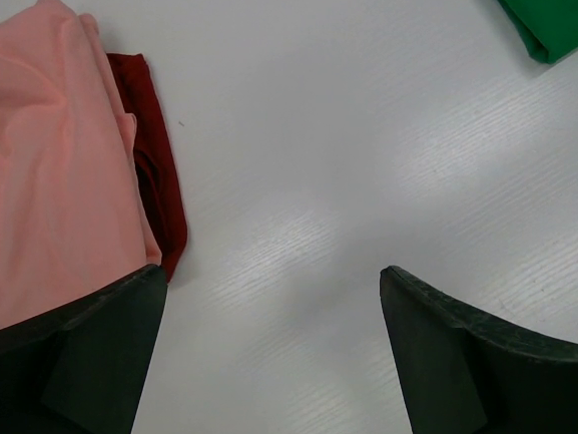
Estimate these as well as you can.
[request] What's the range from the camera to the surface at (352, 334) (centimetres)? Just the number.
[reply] 30.9
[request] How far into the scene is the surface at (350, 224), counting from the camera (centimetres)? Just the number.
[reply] 31.7
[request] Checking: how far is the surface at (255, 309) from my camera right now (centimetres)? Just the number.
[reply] 31.9
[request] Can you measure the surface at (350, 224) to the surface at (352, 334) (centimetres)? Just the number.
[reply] 8.8
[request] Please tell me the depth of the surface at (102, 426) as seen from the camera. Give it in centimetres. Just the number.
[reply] 9.9
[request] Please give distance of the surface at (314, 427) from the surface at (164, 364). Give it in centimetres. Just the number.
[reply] 13.3
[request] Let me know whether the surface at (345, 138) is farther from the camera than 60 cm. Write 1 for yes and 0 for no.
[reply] 0
